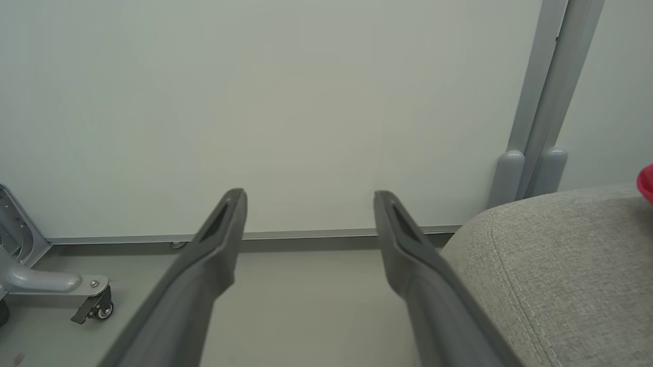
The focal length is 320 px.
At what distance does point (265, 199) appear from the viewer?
588mm

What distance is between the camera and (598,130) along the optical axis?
504mm

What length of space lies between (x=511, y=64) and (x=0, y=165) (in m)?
0.894

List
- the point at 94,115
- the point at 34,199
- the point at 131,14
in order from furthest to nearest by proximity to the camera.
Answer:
the point at 34,199
the point at 94,115
the point at 131,14

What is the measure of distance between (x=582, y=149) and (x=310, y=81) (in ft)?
1.441

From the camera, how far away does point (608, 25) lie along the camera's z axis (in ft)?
1.364

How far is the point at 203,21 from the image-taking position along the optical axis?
411mm

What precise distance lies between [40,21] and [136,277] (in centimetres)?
50.4

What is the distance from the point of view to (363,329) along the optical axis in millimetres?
541

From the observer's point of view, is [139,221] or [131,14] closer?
[131,14]

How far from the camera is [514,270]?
9.26 inches

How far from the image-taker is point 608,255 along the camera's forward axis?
215 millimetres

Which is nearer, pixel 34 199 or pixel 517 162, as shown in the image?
pixel 517 162

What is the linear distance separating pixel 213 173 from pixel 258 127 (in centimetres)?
12.7

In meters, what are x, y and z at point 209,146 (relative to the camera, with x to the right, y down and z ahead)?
(-0.197, -0.062, 0.523)

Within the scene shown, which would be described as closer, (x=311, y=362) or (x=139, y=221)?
(x=311, y=362)

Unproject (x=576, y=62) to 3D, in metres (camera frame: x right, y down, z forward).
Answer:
(0.340, -0.166, 0.447)

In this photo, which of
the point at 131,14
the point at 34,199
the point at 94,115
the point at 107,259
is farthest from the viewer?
the point at 107,259

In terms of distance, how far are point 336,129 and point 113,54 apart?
35.2 cm

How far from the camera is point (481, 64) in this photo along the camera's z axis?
449 mm

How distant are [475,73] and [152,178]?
21.87 inches

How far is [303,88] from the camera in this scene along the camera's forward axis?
46.7cm

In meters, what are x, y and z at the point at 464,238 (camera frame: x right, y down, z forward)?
(0.123, 0.049, 0.298)
